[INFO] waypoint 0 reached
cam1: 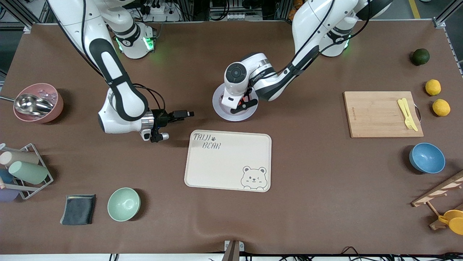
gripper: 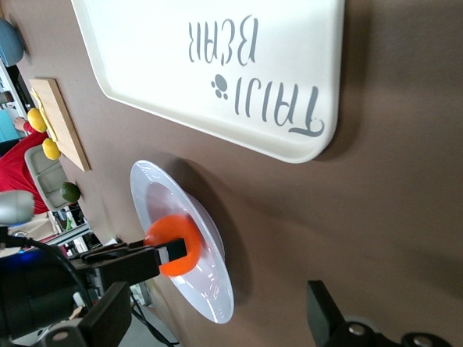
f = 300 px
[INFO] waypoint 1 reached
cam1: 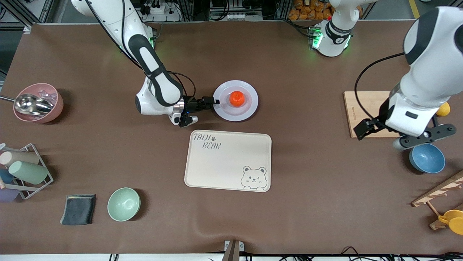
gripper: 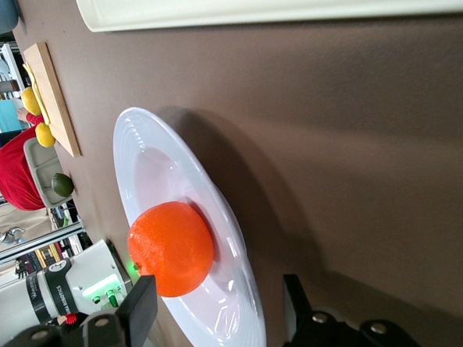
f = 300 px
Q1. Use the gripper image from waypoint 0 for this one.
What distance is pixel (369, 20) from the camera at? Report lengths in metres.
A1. 0.136 m.

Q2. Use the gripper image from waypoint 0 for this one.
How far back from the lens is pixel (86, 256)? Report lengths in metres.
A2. 0.326 m.

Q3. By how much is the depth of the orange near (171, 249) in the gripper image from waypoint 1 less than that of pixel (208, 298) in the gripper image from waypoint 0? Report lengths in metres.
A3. 0.167 m.

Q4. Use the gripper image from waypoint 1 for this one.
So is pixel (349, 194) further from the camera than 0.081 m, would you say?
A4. Yes.

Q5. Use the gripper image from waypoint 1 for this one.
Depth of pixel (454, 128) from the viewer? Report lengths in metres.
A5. 0.089 m.

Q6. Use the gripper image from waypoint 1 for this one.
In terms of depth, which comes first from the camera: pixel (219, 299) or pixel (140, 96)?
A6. Pixel (219, 299).

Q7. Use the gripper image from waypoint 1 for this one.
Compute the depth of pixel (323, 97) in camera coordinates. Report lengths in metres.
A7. 0.124 m.

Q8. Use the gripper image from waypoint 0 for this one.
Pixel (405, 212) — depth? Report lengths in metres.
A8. 0.158 m.

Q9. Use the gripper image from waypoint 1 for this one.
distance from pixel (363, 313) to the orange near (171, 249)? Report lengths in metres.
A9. 0.128 m.

